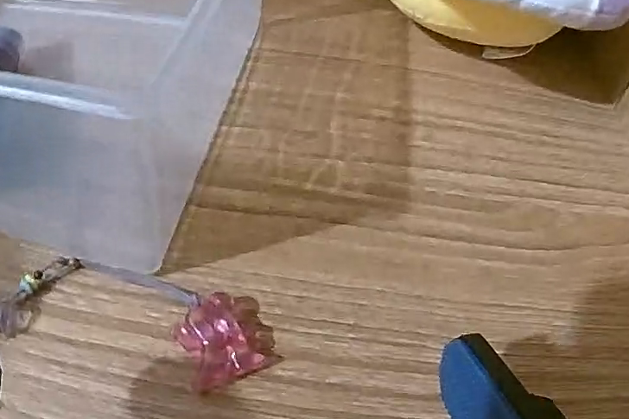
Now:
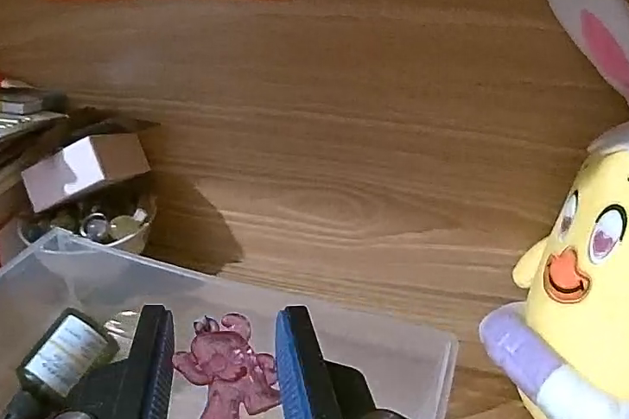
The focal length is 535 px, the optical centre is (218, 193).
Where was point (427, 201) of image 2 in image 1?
out of view
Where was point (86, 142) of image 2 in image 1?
out of view
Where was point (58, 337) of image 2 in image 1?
out of view
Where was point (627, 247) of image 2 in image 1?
out of view
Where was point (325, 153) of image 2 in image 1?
out of view
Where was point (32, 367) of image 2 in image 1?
out of view
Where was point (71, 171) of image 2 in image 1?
out of view
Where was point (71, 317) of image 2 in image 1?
out of view
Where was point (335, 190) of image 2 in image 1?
out of view
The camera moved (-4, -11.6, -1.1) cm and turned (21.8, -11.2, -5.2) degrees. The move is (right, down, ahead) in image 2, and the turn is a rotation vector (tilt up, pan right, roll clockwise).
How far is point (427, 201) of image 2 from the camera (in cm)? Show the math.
In image 1: out of view, so can't triangulate
Estimated depth ≈ 35.9 cm
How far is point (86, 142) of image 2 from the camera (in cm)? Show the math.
In image 1: out of view, so can't triangulate
Estimated depth ≈ 36.5 cm
